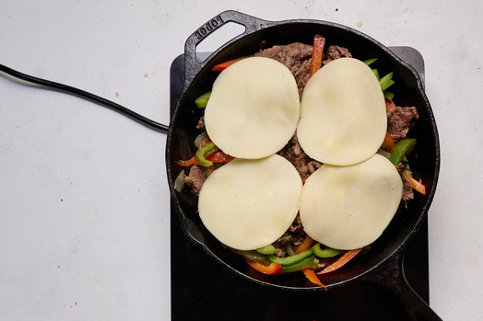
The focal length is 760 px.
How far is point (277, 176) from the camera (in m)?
0.753
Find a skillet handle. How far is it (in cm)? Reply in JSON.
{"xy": [419, 315], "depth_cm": 75.5}
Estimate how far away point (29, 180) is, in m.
0.885
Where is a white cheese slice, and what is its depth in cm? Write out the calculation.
Location: (342, 113)
Edge pixels: (335, 164), (350, 58)
Apparent size = sqrt((350 - 335)**2 + (164 - 58)**2) = 107 px
Physical size ~ 10.4 cm
Distance = focal length * physical size / apparent size = 760 * 10.4 / 107 = 73.9 cm
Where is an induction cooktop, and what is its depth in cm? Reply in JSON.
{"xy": [289, 317], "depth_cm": 83.3}
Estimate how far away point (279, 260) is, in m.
0.761
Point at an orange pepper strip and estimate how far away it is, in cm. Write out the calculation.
Location: (340, 261)
Edge pixels: (319, 274), (360, 247)
Apparent size = sqrt((360 - 319)**2 + (274 - 247)**2) = 49 px
Physical size ~ 5.0 cm
Distance = focal length * physical size / apparent size = 760 * 5.0 / 49 = 77.6 cm
